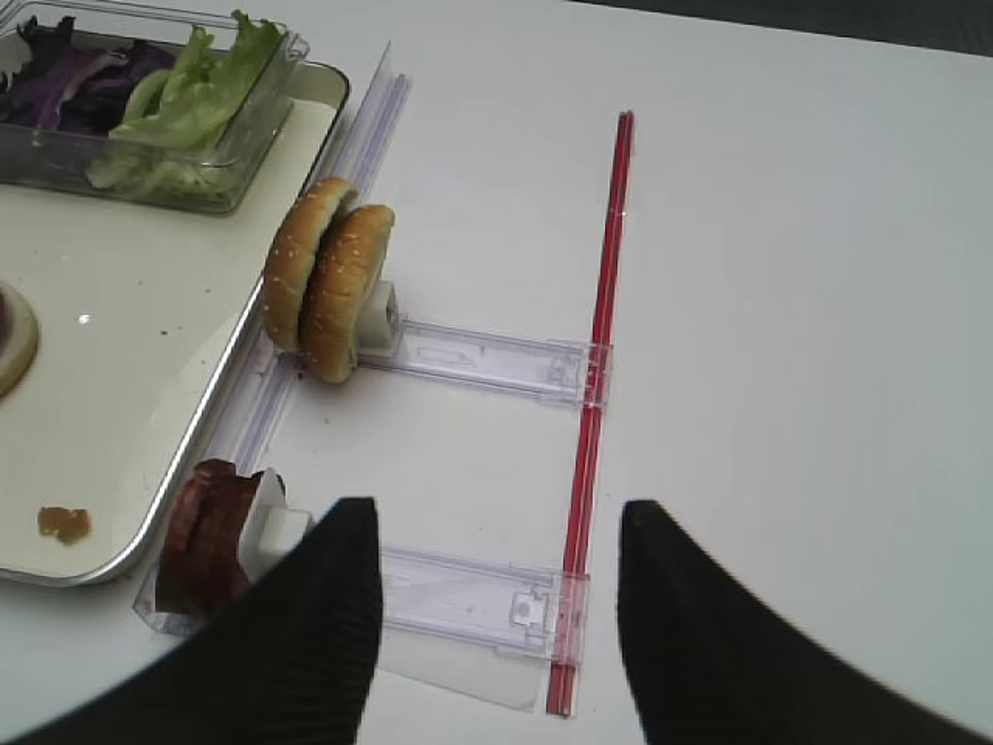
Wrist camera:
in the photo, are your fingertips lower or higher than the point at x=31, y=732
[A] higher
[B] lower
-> [A]
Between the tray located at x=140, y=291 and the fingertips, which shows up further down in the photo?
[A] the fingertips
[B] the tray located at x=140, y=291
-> [A]
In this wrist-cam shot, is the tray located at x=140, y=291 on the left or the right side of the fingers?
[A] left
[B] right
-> [A]
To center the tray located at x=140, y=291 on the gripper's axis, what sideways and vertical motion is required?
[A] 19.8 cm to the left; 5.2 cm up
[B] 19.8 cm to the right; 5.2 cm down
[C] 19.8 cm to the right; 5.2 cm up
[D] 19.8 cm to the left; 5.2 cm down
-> [D]
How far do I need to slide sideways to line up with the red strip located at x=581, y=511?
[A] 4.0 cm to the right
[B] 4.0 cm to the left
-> [A]
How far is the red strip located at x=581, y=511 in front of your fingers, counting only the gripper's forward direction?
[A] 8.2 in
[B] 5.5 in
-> [A]
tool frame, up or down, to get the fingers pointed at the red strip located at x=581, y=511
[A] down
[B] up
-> [A]
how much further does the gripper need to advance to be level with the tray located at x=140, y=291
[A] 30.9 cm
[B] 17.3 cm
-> [A]
